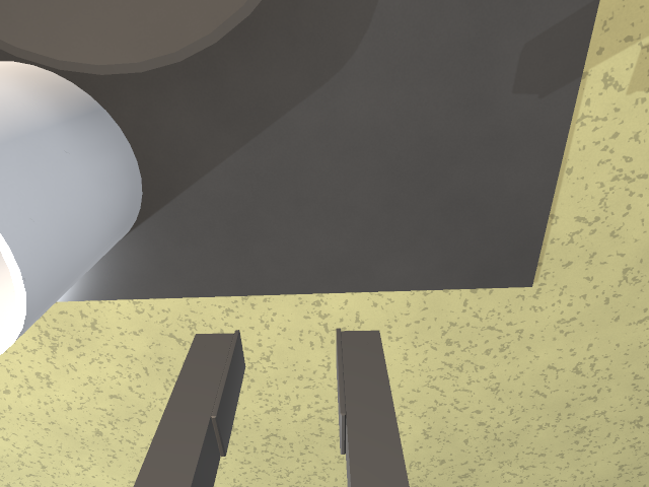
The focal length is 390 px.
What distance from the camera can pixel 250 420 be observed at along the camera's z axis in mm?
258

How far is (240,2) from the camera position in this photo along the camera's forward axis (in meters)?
0.12

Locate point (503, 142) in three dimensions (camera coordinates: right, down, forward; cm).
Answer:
(7.4, -4.2, 16.0)

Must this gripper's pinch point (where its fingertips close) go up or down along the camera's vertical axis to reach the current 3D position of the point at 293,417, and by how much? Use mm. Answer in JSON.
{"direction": "down", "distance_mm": 81}

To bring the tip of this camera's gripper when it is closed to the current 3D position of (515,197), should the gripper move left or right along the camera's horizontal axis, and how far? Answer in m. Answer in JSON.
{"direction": "right", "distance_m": 0.095}

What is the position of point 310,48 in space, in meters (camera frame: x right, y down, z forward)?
(-0.005, -0.073, 0.146)

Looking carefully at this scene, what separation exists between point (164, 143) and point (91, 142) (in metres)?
0.03

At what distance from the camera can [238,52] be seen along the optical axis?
0.15 metres

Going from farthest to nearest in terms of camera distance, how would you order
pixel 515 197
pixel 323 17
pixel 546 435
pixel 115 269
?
pixel 546 435, pixel 115 269, pixel 515 197, pixel 323 17

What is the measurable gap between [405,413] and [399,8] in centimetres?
22.3

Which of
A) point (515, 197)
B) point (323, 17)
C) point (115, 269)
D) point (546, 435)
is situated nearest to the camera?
point (323, 17)

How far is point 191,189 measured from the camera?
0.577 feet

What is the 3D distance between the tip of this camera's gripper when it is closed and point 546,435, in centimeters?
22.4

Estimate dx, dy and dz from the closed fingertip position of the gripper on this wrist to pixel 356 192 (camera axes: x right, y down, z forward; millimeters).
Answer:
(25, -55, 52)

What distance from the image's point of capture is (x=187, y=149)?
0.17 m

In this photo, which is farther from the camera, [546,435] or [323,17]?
[546,435]

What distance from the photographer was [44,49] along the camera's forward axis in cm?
12.9

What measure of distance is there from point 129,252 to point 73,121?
0.236ft

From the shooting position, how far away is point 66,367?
0.24 metres

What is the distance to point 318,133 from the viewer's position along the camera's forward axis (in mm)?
162

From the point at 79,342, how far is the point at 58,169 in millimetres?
143

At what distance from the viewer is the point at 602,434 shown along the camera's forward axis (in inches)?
9.87

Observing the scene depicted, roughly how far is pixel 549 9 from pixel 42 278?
0.19 metres

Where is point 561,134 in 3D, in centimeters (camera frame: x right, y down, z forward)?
(9.6, -4.4, 15.8)

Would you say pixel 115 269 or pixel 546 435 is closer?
pixel 115 269

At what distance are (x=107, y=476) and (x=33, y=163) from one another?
0.920 feet
